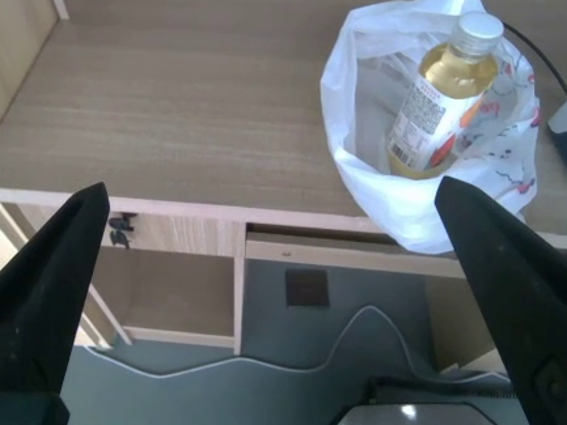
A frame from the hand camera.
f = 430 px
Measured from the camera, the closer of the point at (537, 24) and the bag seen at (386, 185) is the bag seen at (386, 185).
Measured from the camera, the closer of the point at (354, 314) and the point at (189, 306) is the point at (189, 306).
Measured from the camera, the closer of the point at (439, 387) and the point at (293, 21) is the point at (293, 21).
